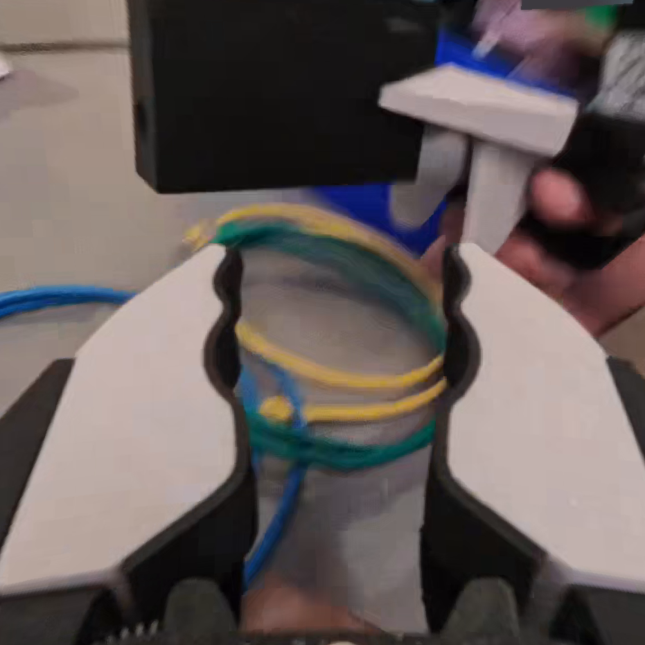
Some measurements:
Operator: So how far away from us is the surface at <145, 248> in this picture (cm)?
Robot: 34.9 centimetres
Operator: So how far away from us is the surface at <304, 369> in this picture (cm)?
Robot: 28.2 centimetres
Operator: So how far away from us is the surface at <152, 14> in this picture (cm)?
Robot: 12.0 centimetres
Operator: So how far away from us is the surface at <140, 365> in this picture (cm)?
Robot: 9.2 centimetres
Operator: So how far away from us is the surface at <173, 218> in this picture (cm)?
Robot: 38.0 centimetres
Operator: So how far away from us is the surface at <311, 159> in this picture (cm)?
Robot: 15.5 centimetres
